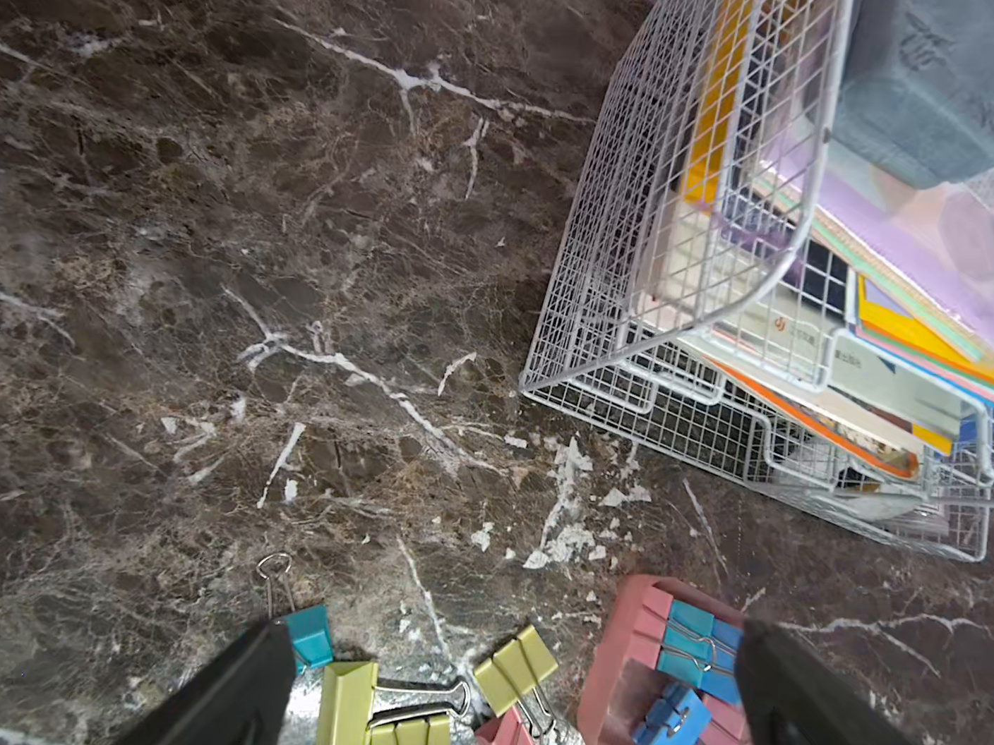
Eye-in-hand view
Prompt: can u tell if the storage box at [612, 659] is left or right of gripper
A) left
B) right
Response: B) right

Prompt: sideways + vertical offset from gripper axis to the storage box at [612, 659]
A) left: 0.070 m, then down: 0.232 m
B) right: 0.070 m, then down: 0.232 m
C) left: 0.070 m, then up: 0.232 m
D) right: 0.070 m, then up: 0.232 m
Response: B) right: 0.070 m, then down: 0.232 m

